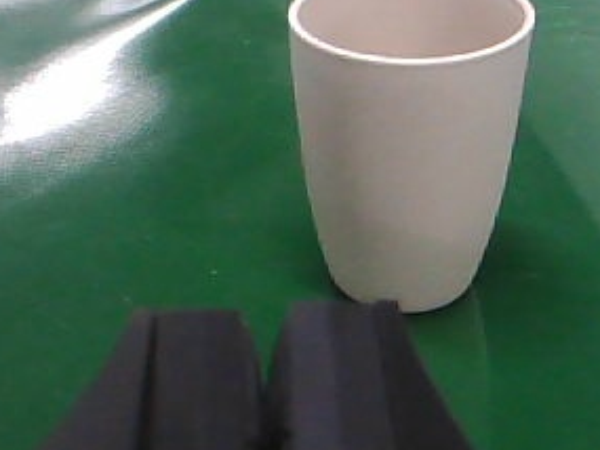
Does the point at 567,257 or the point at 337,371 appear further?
the point at 567,257

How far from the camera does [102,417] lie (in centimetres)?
9.9

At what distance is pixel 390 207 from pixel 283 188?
0.354ft

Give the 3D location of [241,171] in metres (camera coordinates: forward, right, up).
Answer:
(0.441, -0.025, 0.023)

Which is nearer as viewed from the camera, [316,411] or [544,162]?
[316,411]

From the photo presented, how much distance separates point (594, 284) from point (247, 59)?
22.9 cm

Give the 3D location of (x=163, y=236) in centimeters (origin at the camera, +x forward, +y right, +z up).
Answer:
(40.1, -5.3, -0.4)

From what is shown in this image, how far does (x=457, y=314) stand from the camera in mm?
362

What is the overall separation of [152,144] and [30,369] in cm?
14.7

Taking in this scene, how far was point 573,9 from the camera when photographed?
57.3 cm

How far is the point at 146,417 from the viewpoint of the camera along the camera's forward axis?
99 mm

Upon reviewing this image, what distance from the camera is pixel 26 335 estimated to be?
0.35 m

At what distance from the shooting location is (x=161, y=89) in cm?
50.5

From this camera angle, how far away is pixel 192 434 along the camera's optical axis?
98 millimetres

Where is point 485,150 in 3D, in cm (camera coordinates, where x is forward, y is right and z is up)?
(32.5, 5.8, 2.3)

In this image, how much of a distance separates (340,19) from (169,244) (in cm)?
10.9

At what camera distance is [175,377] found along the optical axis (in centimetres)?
10.6

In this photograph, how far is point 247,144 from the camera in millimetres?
460

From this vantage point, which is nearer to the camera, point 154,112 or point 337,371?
point 337,371

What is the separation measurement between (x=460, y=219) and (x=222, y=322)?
23.1 cm

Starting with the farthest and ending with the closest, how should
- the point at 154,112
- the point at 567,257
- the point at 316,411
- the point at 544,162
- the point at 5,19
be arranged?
1. the point at 5,19
2. the point at 154,112
3. the point at 544,162
4. the point at 567,257
5. the point at 316,411

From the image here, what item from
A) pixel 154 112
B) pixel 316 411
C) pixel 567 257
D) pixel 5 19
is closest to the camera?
pixel 316 411

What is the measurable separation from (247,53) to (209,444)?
1.495ft
